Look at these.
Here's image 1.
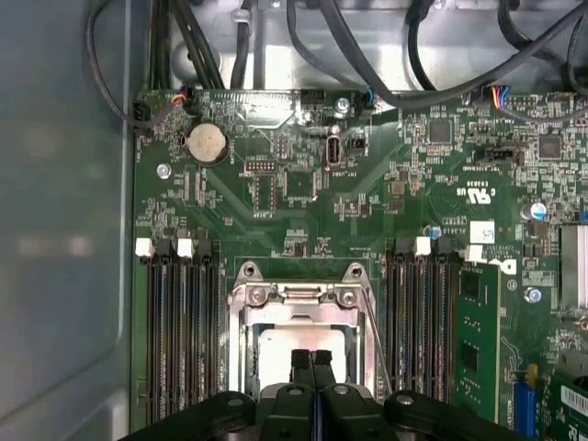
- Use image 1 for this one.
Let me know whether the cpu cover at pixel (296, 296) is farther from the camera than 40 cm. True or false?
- false
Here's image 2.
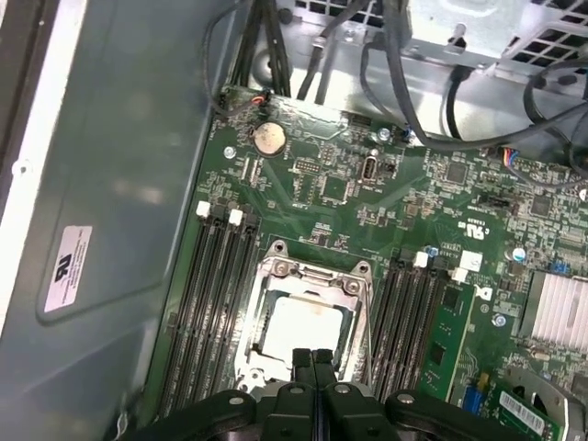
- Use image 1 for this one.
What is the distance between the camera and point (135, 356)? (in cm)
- Estimated at 19 cm.
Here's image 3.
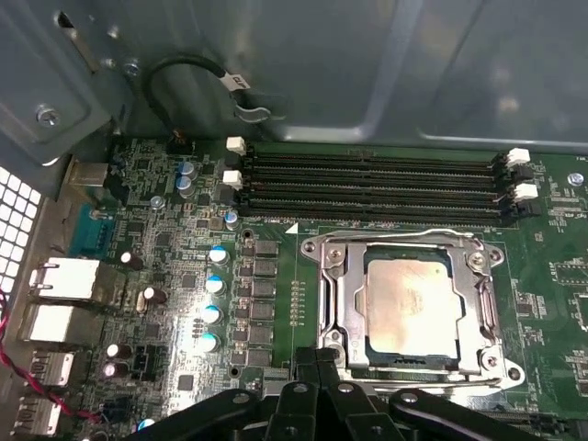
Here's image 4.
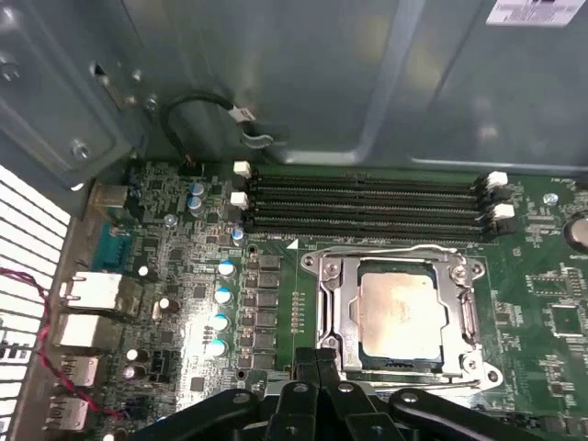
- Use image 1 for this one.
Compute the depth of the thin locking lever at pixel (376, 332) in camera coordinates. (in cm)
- Roughly 19 cm from the viewpoint.
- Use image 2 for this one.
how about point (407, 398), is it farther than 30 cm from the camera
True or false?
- false
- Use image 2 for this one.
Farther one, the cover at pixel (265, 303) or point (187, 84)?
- The cover at pixel (265, 303) lies farther out.
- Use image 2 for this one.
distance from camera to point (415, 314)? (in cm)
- The camera is 23 cm from point (415, 314).
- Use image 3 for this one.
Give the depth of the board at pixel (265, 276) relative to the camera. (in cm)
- The depth is 18 cm.
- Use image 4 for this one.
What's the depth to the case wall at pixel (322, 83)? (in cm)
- Approximately 17 cm.
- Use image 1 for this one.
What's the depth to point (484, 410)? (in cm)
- Roughly 16 cm from the viewpoint.
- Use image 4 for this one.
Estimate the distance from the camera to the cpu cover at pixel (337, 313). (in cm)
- Depth: 19 cm.
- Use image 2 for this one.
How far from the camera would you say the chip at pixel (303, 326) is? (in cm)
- Depth: 23 cm.
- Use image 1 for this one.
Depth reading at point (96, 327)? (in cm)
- Approximately 16 cm.
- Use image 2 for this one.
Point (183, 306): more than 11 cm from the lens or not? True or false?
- true
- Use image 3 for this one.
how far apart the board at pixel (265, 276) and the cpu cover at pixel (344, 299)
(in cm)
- Roughly 4 cm in a straight line.
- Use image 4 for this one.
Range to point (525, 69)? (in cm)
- About 15 cm.
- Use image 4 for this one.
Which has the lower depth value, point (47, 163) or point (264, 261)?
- That's point (47, 163).
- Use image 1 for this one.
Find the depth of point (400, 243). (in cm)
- Roughly 18 cm from the viewpoint.
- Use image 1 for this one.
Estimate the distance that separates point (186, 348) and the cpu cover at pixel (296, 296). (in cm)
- The distance is about 6 cm.
